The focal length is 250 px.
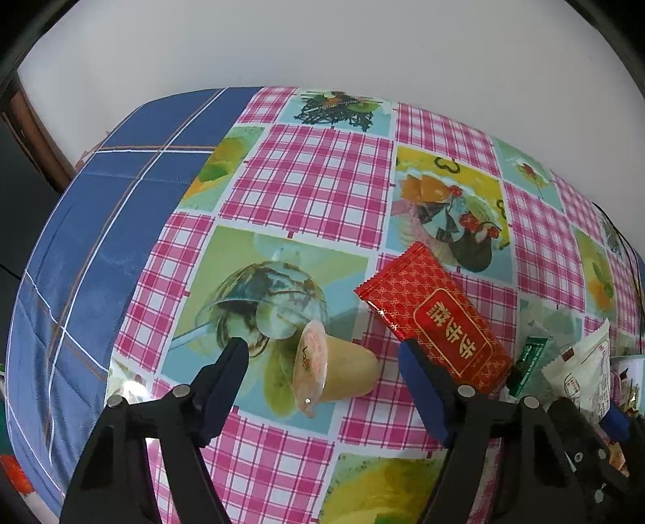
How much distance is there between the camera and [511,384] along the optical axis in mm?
116

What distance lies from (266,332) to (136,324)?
10.3 centimetres

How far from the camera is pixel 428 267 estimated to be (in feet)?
0.507

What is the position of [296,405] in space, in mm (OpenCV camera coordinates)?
(-13, 67, 117)

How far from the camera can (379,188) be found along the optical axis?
0.185m

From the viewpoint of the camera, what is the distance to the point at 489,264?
163mm

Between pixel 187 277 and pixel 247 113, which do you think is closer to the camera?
pixel 187 277

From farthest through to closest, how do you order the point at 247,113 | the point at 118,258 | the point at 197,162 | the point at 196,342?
the point at 247,113
the point at 197,162
the point at 118,258
the point at 196,342

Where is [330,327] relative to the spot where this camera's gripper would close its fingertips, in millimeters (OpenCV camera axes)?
(6, -4, 18)

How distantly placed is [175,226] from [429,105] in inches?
12.22

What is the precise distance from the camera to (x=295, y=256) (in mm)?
164

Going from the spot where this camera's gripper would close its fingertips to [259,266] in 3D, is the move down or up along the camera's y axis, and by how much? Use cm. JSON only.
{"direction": "up", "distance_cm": 4.2}

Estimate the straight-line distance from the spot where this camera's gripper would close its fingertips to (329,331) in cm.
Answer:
1.7

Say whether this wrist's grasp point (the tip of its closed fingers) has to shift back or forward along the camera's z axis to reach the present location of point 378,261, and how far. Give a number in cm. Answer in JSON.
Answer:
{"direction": "forward", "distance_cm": 3.2}

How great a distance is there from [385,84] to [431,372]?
12.06 inches

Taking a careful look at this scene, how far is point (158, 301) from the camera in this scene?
5.95 inches

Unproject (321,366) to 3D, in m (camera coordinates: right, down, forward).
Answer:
(0.000, 0.038, 0.101)

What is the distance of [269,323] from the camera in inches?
5.83

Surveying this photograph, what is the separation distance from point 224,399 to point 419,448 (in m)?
0.123

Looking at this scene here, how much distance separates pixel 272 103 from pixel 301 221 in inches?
7.02

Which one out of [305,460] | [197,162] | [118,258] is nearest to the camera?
[305,460]

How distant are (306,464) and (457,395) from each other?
0.325ft

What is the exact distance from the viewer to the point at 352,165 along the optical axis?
194 mm

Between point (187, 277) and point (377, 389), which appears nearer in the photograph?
point (377, 389)

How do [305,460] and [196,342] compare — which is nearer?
[305,460]

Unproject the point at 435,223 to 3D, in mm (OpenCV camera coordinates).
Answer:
(87, -41, 174)

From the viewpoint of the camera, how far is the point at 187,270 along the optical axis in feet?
0.527
